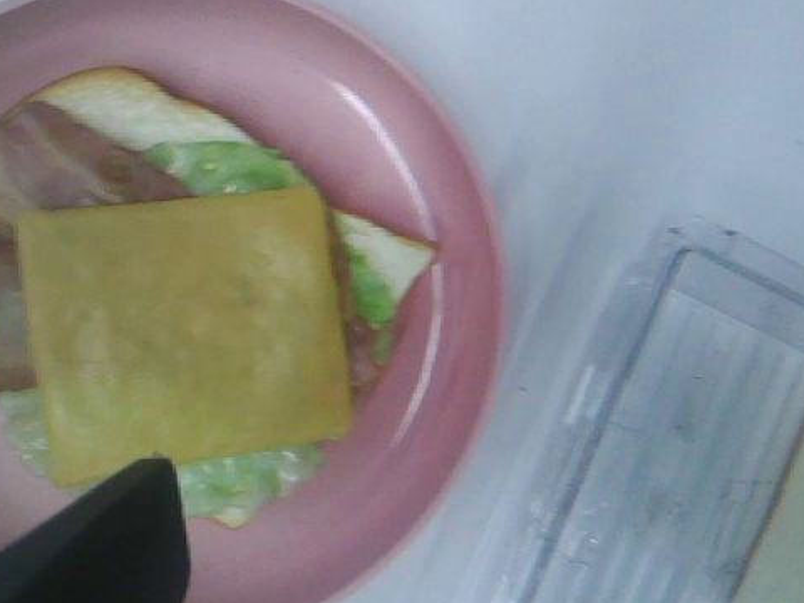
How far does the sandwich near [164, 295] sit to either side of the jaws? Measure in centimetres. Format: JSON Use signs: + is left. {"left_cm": 9.3}
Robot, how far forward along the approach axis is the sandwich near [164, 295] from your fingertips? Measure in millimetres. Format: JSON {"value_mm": 130}
